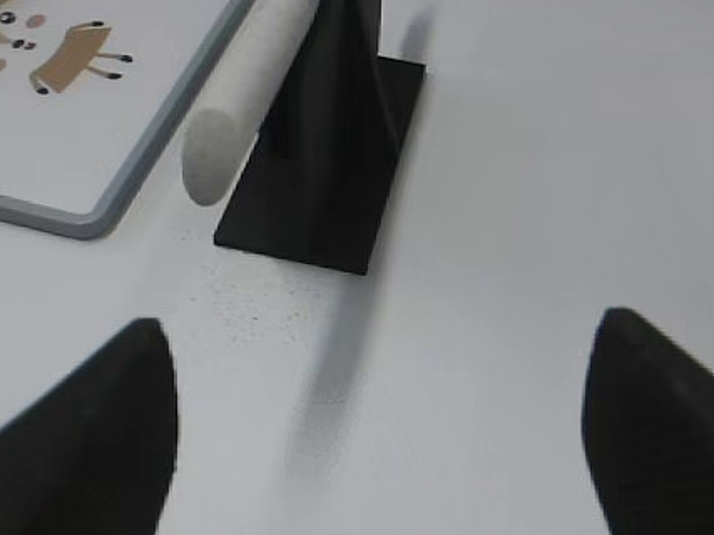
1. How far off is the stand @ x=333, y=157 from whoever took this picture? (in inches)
16.4 inches.
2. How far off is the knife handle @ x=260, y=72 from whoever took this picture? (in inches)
10.9 inches.
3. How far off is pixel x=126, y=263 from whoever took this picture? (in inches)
16.1 inches.
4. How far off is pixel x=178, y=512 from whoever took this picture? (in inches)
13.4 inches.
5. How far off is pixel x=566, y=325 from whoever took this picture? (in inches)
15.5 inches.
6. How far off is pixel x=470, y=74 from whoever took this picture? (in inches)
19.5 inches.
